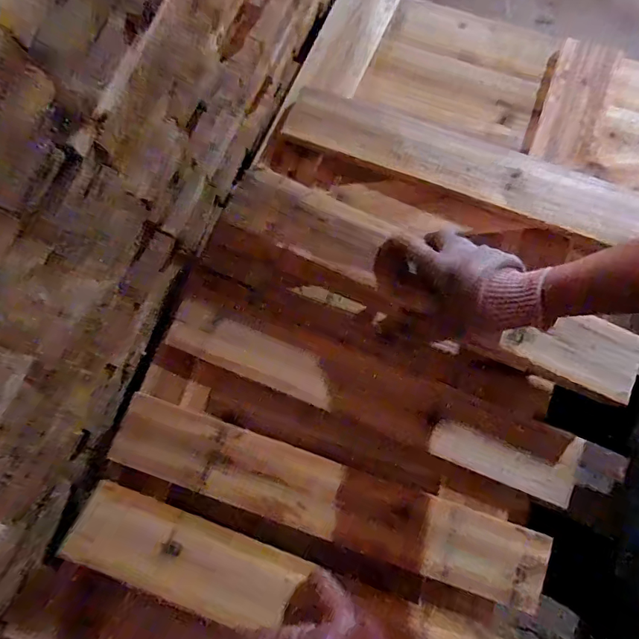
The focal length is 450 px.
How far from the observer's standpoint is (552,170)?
58.6cm

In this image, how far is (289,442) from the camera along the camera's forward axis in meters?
0.550

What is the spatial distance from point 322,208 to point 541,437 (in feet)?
1.259

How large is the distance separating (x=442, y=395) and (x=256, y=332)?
249 millimetres

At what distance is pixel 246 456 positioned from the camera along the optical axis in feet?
1.778

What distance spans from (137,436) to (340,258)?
330 mm

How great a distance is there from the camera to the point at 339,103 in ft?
2.022

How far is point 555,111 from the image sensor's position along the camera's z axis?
0.636 m

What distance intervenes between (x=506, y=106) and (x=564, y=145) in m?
0.114

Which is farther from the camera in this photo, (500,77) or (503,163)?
(500,77)

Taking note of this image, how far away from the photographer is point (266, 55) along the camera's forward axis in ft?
1.835

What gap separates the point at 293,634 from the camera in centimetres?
44.0

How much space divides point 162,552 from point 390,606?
0.865 ft

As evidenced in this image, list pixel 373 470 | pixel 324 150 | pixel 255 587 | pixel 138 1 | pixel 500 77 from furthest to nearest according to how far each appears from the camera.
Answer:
pixel 500 77 → pixel 324 150 → pixel 373 470 → pixel 255 587 → pixel 138 1

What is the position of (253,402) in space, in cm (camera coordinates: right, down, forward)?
(-8.3, 10.4, 56.2)

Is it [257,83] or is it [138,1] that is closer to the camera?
[138,1]

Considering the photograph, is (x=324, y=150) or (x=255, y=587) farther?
(x=324, y=150)

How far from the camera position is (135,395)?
560 mm

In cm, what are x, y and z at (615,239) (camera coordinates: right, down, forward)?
(37.1, -10.0, 56.1)

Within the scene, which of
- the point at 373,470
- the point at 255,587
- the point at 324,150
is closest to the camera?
the point at 255,587

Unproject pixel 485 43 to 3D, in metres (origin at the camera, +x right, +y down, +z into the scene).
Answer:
(0.255, -0.424, 0.687)

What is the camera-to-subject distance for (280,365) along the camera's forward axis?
56.9cm

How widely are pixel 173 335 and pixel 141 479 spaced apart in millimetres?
175
